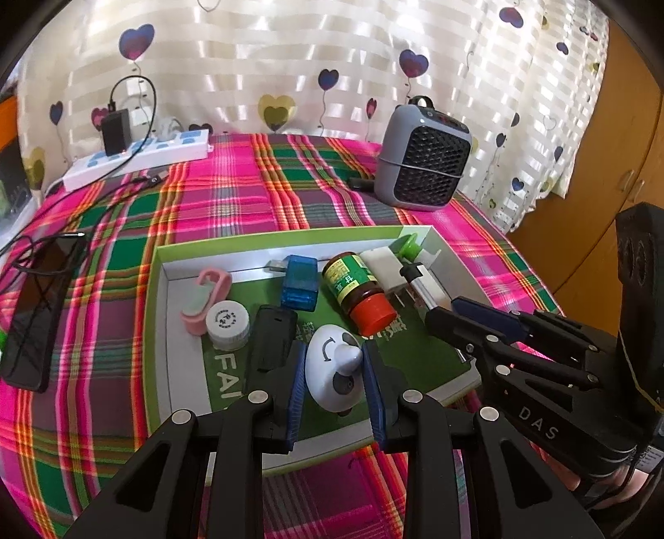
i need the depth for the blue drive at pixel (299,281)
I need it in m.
0.16 m

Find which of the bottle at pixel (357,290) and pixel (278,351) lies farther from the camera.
the bottle at pixel (357,290)

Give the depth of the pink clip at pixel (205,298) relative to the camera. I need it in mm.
142 mm

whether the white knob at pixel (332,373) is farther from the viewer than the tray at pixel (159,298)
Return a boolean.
false

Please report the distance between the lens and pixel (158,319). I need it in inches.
5 in

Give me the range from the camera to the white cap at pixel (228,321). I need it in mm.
139 mm

